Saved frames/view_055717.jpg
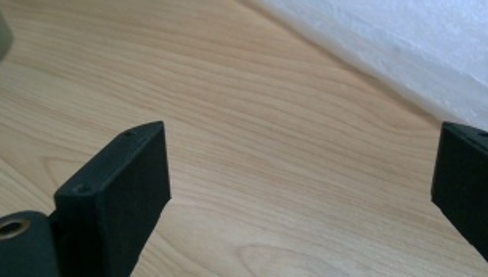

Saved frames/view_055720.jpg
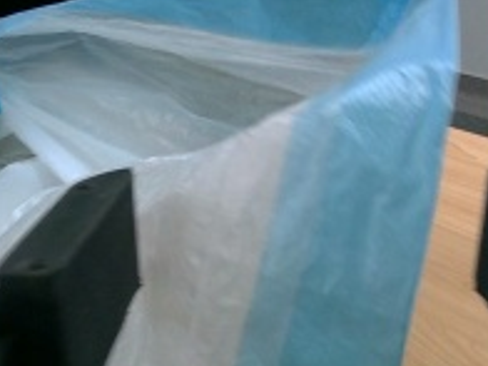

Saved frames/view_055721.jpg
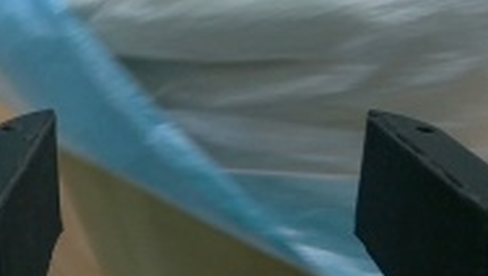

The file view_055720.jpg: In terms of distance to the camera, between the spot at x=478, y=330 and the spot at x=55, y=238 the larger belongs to the spot at x=478, y=330.
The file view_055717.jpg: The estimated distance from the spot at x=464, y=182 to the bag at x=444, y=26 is 0.195 m.
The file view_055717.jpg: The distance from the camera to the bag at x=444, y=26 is 0.229 m.
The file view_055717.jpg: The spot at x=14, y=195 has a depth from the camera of 0.189 m.
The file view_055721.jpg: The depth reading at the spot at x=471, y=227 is 0.080 m.
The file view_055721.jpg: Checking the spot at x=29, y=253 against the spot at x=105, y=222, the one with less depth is the spot at x=29, y=253.
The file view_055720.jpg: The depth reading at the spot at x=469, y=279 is 0.414 m.
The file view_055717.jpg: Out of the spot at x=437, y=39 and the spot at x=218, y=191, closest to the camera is the spot at x=218, y=191.
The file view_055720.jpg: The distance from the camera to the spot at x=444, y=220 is 0.476 m.
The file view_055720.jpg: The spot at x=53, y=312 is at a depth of 0.067 m.
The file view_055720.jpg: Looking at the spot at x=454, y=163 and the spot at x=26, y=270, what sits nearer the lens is the spot at x=26, y=270.
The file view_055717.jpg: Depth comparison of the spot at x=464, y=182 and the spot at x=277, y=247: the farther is the spot at x=277, y=247.
